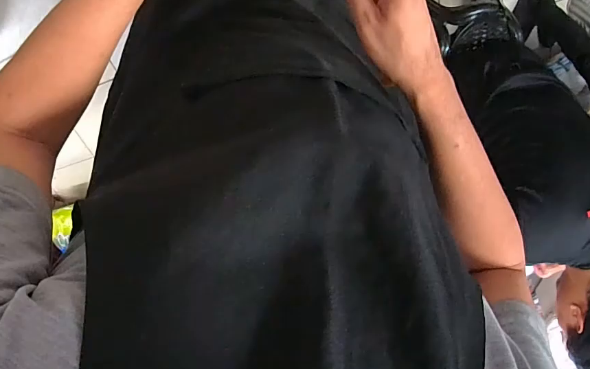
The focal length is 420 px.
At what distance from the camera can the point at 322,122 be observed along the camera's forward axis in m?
0.297

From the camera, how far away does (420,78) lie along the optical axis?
1.183ft

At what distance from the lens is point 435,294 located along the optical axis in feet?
0.791

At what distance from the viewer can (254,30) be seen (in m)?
0.436

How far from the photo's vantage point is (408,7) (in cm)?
33.2

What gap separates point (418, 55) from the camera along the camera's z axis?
353mm

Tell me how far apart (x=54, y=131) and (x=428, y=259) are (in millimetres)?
315

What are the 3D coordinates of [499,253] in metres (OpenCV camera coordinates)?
(0.212, 0.072, 0.388)

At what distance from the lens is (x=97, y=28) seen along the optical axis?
314mm

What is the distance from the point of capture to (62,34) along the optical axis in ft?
0.966

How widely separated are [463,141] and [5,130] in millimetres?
404

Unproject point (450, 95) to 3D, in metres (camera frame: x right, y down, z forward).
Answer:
(0.151, -0.077, 0.375)

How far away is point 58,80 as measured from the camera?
0.984ft

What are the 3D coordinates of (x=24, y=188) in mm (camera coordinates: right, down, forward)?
(-182, 6, 245)
